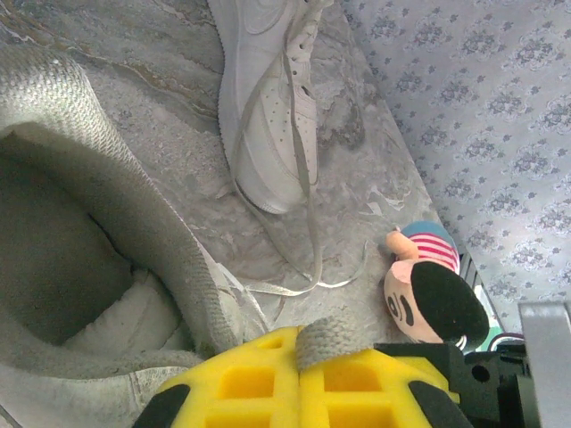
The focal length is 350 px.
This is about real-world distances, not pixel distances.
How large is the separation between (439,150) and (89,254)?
680 millimetres

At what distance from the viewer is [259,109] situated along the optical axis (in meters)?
0.271

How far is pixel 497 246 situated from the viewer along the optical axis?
697 mm

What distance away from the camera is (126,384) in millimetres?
98

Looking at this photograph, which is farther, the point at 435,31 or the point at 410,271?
the point at 435,31

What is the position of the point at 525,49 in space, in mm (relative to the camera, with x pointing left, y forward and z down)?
(-389, 571, -272)

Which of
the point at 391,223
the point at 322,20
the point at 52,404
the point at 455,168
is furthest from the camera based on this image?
the point at 455,168

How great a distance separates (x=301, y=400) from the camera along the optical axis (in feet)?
0.194

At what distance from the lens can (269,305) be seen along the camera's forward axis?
0.915 feet

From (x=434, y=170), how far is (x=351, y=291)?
0.445 m

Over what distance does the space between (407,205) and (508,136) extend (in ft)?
0.823

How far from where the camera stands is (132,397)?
98 mm

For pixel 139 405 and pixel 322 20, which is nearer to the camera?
pixel 139 405

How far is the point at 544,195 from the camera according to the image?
0.626 metres

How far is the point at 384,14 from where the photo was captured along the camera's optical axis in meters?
0.661

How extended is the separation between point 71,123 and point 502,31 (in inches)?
27.32

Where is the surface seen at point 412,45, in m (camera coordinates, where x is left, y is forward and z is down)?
(-0.231, 0.654, -0.319)

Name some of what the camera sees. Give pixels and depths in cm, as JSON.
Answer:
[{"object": "plush toy", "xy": [433, 299], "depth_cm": 35.1}]
